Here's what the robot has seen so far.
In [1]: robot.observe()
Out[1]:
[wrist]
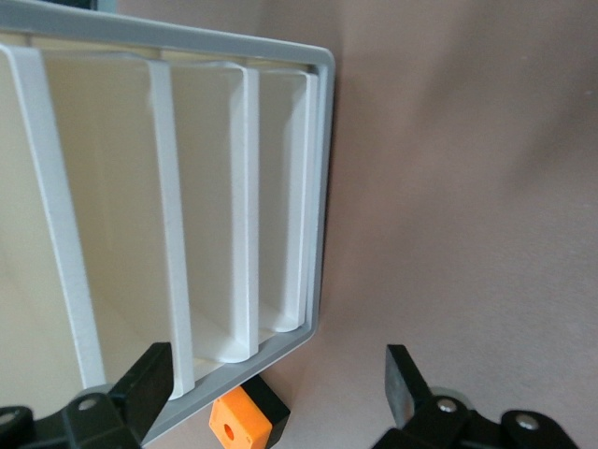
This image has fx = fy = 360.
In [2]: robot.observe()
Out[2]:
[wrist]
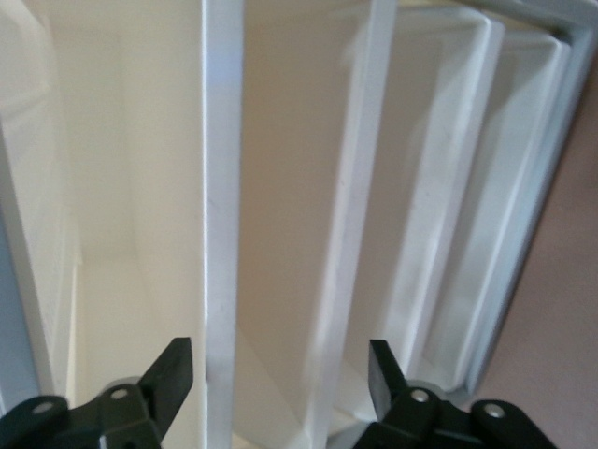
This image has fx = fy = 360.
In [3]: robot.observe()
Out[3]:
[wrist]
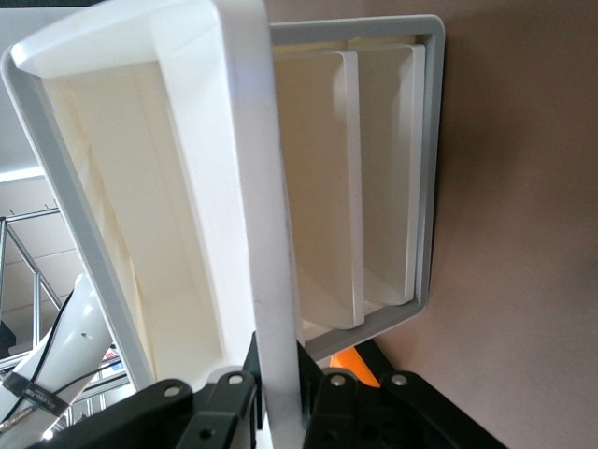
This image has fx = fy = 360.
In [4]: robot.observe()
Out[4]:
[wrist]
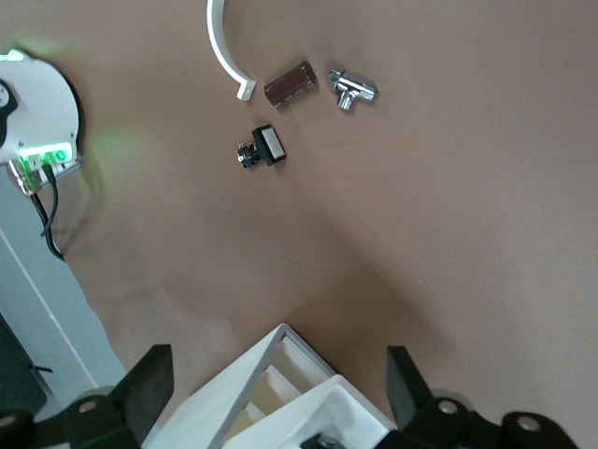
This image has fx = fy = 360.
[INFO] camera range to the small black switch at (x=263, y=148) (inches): 18.6
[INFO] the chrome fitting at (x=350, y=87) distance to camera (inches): 16.5
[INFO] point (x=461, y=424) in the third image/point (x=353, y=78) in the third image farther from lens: point (x=353, y=78) in the third image
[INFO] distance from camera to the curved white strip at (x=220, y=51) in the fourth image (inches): 18.1
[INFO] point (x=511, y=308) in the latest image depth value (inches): 18.3
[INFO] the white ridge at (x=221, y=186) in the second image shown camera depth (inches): 4.9
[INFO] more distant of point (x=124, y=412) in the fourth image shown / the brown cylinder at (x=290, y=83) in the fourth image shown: brown cylinder at (x=290, y=83) in the fourth image shown
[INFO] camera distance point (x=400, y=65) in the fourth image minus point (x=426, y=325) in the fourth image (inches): -4.0
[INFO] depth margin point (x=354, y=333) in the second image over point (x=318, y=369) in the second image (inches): 2.9
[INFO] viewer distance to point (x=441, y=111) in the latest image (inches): 16.3
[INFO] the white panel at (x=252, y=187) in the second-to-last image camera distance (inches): 3.8
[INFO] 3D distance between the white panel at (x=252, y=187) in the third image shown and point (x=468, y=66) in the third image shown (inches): 10.1
